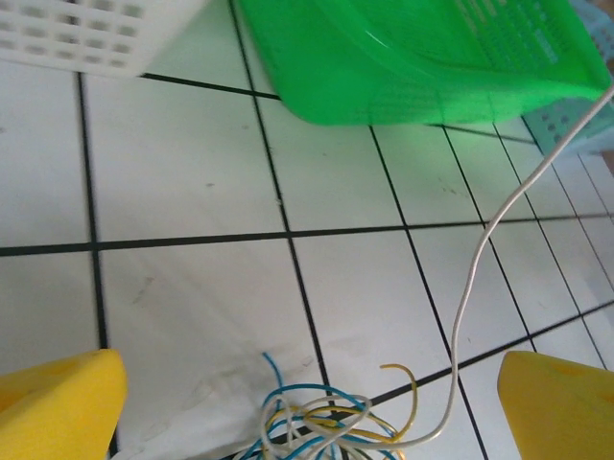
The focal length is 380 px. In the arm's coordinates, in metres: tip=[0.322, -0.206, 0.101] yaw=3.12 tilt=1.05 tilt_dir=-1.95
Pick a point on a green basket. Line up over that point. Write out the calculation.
Green basket: pixel (348, 61)
Where the gripper would land: (198, 396)
Offset right in the picture ≈ 0.035 m
Offset up in the picture ≈ 0.158 m
Picture right, in the arm's axes = (cos(yaw), sin(yaw)) = (cos(3.12), sin(3.12)) = (-1.000, 0.022)
Picture up, in the arm's axes = (-sin(yaw), cos(yaw)) = (-0.022, -1.000)
Move = offset right · picture right + offset up · picture up = 0.035 · (-1.000, 0.022) + 0.158 · (-0.022, -1.000) = (-0.038, -0.157) m
New position = tip + move = (0.322, -0.206) + (-0.038, -0.157) = (0.284, -0.363) m
Length of the move = √((-0.038)² + (-0.157)²) = 0.162 m
Lined up already (within 0.02 m)? 0.162 ≥ 0.02, so no
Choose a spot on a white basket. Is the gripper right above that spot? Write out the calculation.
White basket: pixel (103, 37)
Where the gripper would land: (198, 396)
Offset right in the picture ≈ -0.074 m
Offset up in the picture ≈ 0.133 m
Picture right, in the arm's axes = (cos(yaw), sin(yaw)) = (cos(3.12), sin(3.12)) = (-1.000, 0.022)
Picture up, in the arm's axes = (-sin(yaw), cos(yaw)) = (-0.022, -1.000)
Move = offset right · picture right + offset up · picture up = -0.074 · (-1.000, 0.022) + 0.133 · (-0.022, -1.000) = (0.071, -0.135) m
New position = tip + move = (0.322, -0.206) + (0.071, -0.135) = (0.393, -0.341) m
Length of the move = √(0.071² + (-0.135)²) = 0.153 m
Lined up (within 0.02 m)? 0.153 ≥ 0.02, so no
